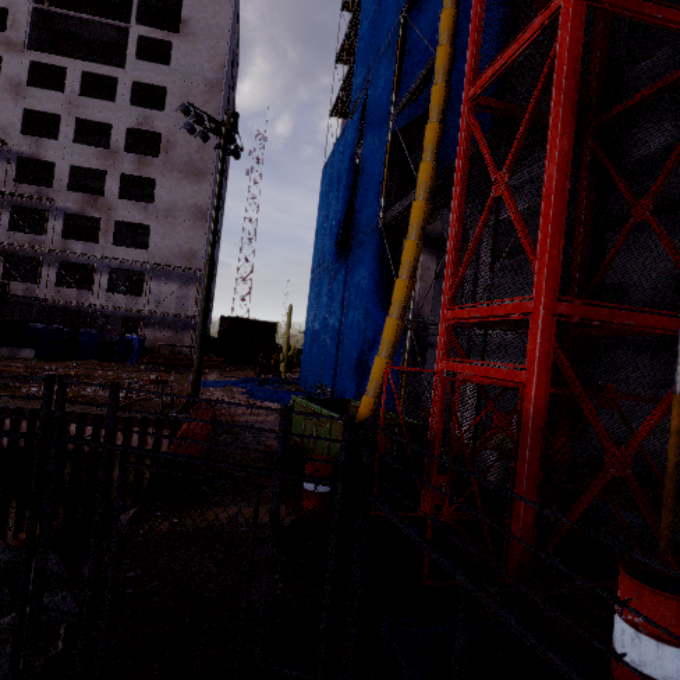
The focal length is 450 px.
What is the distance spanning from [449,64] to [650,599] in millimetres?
11815

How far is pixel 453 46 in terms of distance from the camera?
11.2 m

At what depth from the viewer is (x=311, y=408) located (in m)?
11.0

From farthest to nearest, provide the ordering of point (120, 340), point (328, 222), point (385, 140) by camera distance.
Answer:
point (120, 340), point (328, 222), point (385, 140)

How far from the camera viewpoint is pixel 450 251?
8.14 meters

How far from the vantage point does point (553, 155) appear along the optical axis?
5.66m

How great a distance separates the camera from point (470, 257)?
7.66m

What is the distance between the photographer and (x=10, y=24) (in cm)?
3445

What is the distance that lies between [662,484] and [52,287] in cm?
4093

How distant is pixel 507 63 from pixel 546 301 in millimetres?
4055

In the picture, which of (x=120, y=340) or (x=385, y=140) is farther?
(x=120, y=340)

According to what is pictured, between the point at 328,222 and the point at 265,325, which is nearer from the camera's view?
the point at 328,222

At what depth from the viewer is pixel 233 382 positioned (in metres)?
28.3

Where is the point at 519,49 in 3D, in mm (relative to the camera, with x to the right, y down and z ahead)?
(2660, -4345, 6752)

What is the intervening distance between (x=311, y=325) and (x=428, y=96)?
1705 centimetres

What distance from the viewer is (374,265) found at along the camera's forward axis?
1582 centimetres

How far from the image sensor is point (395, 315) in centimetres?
1099

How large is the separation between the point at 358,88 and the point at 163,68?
2379 centimetres

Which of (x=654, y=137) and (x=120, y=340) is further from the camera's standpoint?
(x=120, y=340)

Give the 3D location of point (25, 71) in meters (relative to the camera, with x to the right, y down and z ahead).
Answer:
(-25.72, -21.94, 34.76)

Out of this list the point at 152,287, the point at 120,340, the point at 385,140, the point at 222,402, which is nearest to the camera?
the point at 222,402

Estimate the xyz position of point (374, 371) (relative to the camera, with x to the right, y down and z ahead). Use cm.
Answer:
(81, 76, 1095)

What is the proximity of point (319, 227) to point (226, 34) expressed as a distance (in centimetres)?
2244
